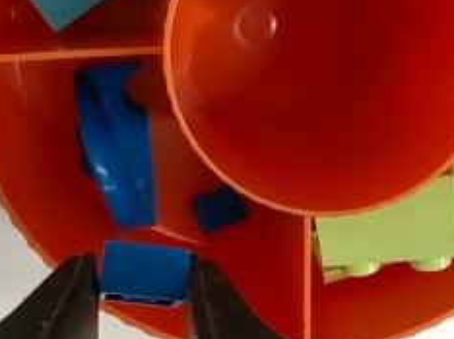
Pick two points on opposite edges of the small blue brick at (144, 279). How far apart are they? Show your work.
Real size ≈ 1.2 cm
Edges: (142, 305), (149, 245)
Size in pixels = √((149 − 142)² + (305 − 245)²) = 60 px
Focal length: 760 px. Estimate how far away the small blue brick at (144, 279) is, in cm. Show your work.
Depth = focal length × real size ÷ size in pixels = 760 × 1.2 ÷ 60 = 15.2 cm
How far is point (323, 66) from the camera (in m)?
0.224
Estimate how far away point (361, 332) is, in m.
0.184
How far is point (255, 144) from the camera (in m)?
0.188
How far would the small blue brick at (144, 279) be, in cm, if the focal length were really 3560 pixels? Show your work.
Depth = focal length × real size ÷ size in pixels = 3560 × 1.2 ÷ 60 = 71.2 cm
